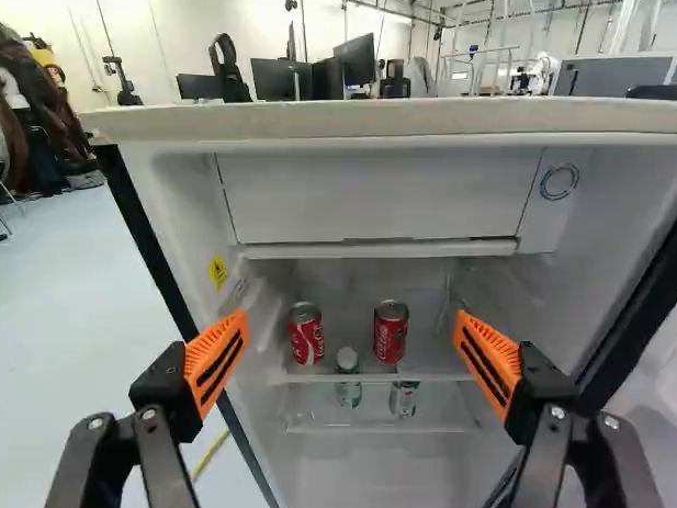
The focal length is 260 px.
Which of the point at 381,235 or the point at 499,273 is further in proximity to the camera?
the point at 499,273

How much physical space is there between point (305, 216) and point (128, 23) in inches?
241.00

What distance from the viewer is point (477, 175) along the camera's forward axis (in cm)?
26.8

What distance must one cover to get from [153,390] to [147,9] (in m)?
6.355

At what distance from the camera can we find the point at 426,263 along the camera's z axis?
62.6cm

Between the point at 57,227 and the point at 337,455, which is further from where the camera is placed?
the point at 57,227

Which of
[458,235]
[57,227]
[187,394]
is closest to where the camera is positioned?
[187,394]

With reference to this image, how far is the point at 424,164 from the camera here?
0.265 meters

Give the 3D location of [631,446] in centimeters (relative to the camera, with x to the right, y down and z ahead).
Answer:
(10.6, 6.9, 8.2)

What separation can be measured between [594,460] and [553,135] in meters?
0.184

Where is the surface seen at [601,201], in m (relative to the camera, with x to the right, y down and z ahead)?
(0.261, -0.052, 0.242)

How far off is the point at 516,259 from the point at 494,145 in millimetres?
278

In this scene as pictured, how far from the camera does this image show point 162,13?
4.336 m

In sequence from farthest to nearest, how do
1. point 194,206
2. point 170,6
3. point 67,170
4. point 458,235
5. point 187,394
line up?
point 170,6, point 67,170, point 458,235, point 194,206, point 187,394

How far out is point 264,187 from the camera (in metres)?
0.283

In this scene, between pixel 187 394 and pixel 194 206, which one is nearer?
pixel 187 394

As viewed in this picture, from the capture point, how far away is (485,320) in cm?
48.2

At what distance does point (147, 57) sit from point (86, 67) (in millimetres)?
886

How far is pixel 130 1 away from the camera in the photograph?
4.056 m

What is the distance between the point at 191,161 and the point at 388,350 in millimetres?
387

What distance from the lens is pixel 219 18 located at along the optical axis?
4.753 metres

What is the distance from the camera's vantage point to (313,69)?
2.413m

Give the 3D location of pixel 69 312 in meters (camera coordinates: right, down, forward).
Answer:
(-1.255, 0.273, 1.254)
